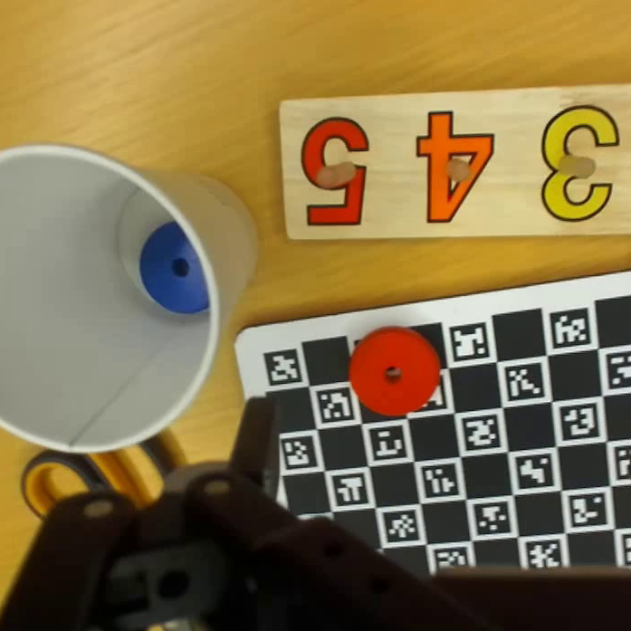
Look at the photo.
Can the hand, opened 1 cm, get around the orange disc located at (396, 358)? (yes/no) No.
